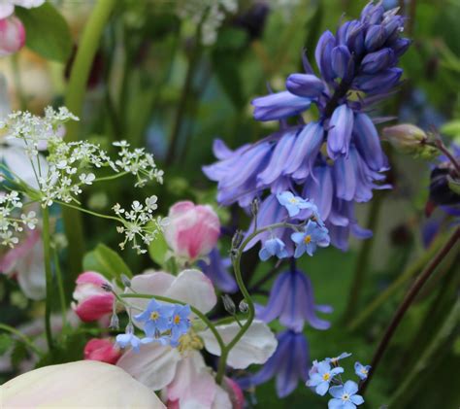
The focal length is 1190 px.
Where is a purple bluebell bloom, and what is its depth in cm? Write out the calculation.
Position in the image: (293, 303)
Endpoints: (270, 291), (330, 324)
Apparent size = sqrt((330 - 270)**2 + (324 - 291)**2) = 68 px
True size ~ 2.1 cm
Depth = focal length * true size / apparent size = 1190 * 2.1 / 68 = 36.8 cm
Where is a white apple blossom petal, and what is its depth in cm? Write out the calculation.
Position in the image: (246, 345)
Endpoints: (204, 342), (276, 345)
Apparent size = sqrt((276 - 204)**2 + (345 - 342)**2) = 72 px
True size ~ 2.0 cm
Depth = focal length * true size / apparent size = 1190 * 2.0 / 72 = 33.1 cm
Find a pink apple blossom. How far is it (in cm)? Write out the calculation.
Position in the image: (192, 229)
Endpoints: (191, 202), (193, 259)
Apparent size = sqrt((193 - 191)**2 + (259 - 202)**2) = 57 px
True size ~ 1.6 cm
Depth = focal length * true size / apparent size = 1190 * 1.6 / 57 = 33.4 cm
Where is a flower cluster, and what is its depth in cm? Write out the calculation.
Position in the image: (335, 384)
Endpoints: (312, 366), (363, 399)
Apparent size = sqrt((363 - 312)**2 + (399 - 366)**2) = 61 px
True size ~ 1.5 cm
Depth = focal length * true size / apparent size = 1190 * 1.5 / 61 = 29.3 cm
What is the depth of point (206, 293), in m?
0.33
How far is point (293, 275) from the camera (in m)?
0.36
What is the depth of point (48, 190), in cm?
30.3
